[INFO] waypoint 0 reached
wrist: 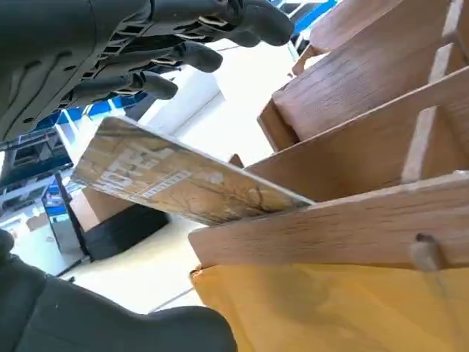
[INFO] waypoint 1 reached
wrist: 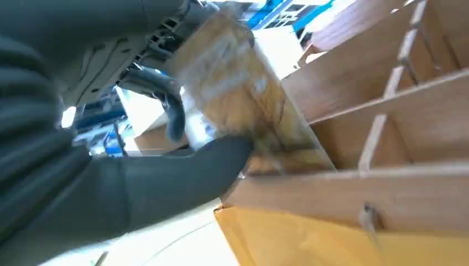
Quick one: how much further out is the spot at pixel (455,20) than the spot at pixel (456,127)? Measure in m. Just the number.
0.044
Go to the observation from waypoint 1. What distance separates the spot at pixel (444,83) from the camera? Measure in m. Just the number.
0.061
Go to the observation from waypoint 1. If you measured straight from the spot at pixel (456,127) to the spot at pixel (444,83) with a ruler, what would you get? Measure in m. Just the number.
0.012
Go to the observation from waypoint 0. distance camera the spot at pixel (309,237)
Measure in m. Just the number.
0.079
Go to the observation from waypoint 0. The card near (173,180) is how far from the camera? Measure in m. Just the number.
0.082
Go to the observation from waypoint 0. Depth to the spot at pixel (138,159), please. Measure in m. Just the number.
0.074
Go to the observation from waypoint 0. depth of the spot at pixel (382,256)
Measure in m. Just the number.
0.067
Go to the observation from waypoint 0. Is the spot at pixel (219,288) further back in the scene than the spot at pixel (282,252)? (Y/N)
Y
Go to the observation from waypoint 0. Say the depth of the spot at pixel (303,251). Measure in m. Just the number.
0.083
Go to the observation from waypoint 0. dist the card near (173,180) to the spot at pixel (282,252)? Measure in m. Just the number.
0.036
